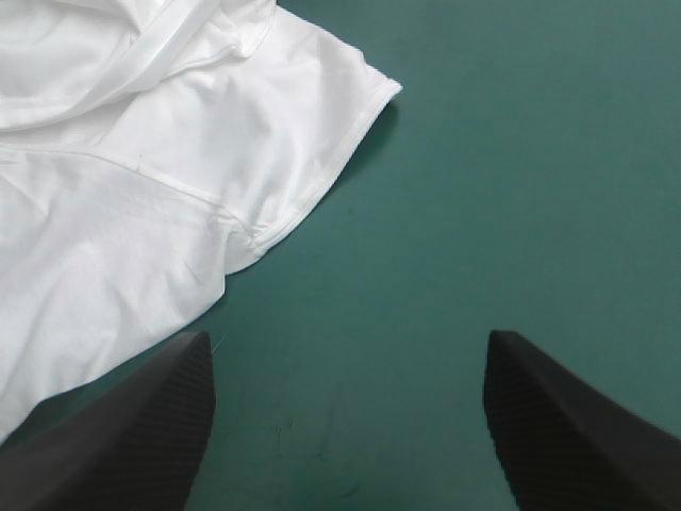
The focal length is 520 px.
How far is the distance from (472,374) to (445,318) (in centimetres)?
3.3

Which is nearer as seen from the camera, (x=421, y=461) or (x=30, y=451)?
(x=30, y=451)

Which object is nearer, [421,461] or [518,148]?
[421,461]

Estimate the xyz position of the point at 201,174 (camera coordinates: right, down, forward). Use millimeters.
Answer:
(-90, -37, 342)

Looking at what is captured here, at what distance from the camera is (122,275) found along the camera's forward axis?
311mm

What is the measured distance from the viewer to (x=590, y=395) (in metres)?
0.089

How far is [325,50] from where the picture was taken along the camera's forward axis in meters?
0.375

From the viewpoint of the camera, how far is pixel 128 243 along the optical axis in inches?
12.61

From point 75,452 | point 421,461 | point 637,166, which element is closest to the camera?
point 75,452

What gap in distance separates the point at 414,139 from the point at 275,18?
0.485ft

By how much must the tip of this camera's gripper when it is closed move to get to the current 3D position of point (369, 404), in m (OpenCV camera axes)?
(0.015, 0.061, 0.159)

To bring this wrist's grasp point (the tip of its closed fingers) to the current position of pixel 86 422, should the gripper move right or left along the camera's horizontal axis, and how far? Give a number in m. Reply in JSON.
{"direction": "left", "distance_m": 0.040}

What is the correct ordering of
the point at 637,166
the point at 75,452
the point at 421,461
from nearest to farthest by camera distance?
the point at 75,452
the point at 421,461
the point at 637,166

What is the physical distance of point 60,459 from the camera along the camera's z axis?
0.071 m

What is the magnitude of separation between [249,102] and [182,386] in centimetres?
27.6

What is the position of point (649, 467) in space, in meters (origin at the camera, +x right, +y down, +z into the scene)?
(0.040, 0.030, 0.068)

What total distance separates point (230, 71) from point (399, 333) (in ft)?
0.696

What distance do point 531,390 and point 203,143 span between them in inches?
11.68

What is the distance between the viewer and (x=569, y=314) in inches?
11.92

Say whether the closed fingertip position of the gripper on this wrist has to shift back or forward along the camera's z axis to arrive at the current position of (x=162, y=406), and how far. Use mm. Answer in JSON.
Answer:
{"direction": "back", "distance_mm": 29}

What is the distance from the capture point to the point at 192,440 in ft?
0.353

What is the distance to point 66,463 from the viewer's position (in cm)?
7.0

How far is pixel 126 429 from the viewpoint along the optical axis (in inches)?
3.13

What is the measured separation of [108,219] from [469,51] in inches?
11.05

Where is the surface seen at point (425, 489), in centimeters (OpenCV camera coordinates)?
(4.2, 12.8, 26.3)

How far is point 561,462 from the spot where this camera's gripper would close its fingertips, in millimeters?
51

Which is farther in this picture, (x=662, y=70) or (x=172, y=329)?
(x=662, y=70)
